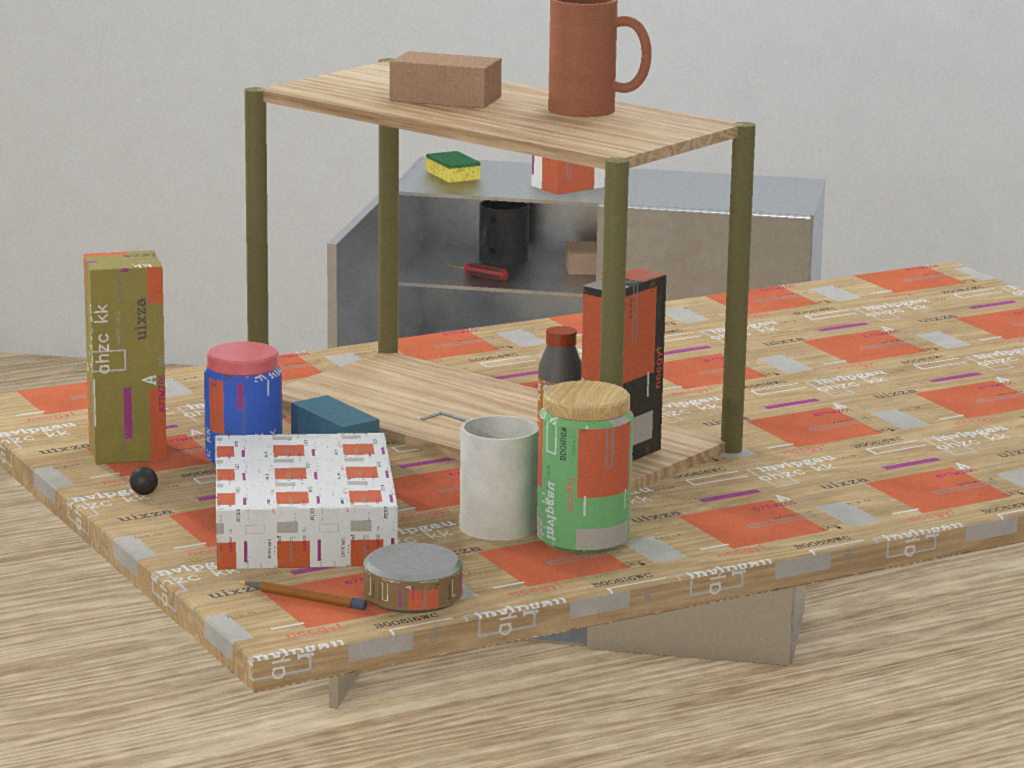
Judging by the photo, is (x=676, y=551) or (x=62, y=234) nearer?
(x=676, y=551)

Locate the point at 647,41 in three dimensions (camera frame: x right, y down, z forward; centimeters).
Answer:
(13.0, -32.9, 281.4)

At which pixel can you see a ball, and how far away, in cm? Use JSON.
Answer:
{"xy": [143, 480], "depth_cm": 274.3}

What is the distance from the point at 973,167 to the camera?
222.68 inches

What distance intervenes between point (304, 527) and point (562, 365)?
15.01 inches

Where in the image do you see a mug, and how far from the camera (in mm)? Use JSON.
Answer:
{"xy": [498, 477], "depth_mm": 2639}

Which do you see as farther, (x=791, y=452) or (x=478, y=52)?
(x=478, y=52)

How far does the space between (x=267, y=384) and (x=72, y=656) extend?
1.893 metres

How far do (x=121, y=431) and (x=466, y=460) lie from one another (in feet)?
1.259

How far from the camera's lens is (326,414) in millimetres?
2853

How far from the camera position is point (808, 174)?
18.758ft

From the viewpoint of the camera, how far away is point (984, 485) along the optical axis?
9.255 ft

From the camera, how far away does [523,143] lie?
2.724 metres

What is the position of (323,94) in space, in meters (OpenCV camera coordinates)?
(-0.187, -0.287, 2.910)

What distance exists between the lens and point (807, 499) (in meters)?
2.775

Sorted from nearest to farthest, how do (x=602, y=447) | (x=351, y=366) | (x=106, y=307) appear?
(x=602, y=447) < (x=106, y=307) < (x=351, y=366)

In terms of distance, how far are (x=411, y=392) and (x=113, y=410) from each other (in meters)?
0.350

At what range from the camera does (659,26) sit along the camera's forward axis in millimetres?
5683

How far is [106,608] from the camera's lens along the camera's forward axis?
4.788 meters
